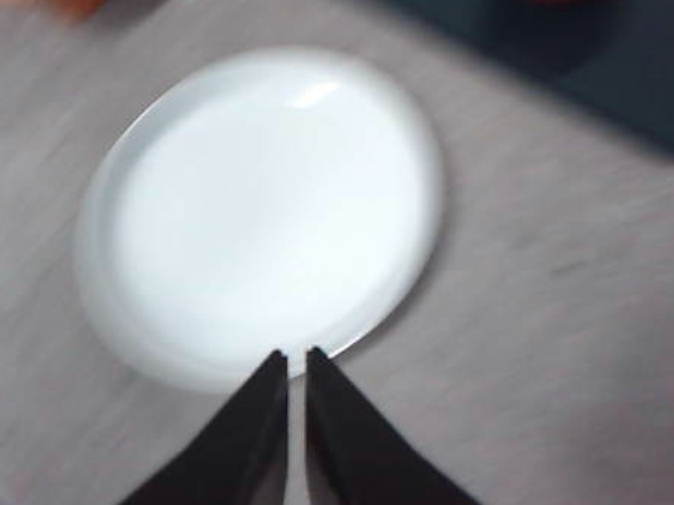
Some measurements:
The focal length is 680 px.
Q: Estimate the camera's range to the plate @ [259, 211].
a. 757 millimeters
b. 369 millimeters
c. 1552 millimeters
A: b
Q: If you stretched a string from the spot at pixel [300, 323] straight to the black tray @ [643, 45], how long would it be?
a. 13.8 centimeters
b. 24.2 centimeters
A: b
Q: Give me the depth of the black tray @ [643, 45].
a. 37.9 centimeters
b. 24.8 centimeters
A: a
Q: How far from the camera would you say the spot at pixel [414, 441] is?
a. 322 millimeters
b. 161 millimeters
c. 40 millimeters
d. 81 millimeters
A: a
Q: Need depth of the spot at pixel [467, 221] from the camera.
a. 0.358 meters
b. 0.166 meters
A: a
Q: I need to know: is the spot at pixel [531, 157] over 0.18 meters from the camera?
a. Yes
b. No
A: a
